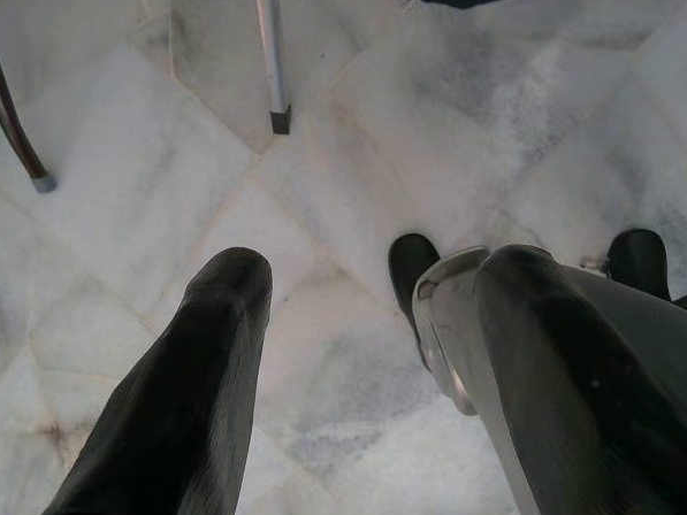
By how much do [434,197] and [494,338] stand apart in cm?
53.1

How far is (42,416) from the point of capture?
65.3 centimetres

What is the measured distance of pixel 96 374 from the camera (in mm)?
645

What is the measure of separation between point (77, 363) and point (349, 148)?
1.586 ft

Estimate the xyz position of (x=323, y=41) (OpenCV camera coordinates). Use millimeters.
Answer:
(-25, -283, 604)

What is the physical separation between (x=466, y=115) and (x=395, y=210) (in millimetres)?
154

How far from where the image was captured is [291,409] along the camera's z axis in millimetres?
633

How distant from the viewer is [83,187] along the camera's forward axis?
0.631m

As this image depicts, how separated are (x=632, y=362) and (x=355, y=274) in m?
0.555

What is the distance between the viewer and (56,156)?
63.1 cm

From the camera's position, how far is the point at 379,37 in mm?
601

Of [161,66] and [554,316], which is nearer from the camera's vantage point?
[554,316]

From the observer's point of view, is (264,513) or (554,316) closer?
(554,316)

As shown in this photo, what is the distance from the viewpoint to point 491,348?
0.318 feet

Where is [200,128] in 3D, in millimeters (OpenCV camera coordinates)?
(-191, -173, 617)

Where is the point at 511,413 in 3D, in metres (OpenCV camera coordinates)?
(0.032, 0.029, 0.087)

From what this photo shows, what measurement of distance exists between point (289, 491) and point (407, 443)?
0.586 ft

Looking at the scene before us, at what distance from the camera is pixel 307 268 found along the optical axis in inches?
24.49

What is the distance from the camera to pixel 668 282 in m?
0.599

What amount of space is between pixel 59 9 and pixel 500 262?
2.457 feet
